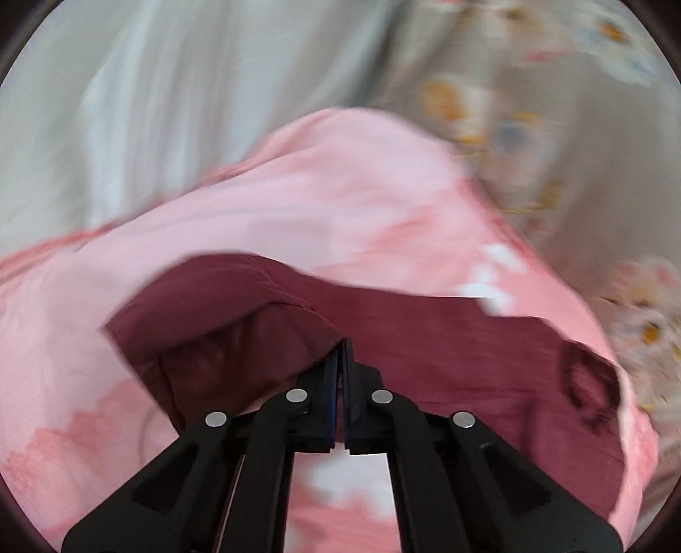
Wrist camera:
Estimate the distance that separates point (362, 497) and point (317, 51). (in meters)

I'd say 0.554 meters.

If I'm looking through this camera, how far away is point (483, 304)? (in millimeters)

Around 355 millimeters.

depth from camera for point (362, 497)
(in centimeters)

Maybe 16.2 centimeters.

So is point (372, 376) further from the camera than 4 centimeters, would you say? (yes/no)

Yes.

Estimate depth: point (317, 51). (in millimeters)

Close to 293 millimeters.

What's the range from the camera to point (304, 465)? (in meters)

I'd say 0.170 meters.

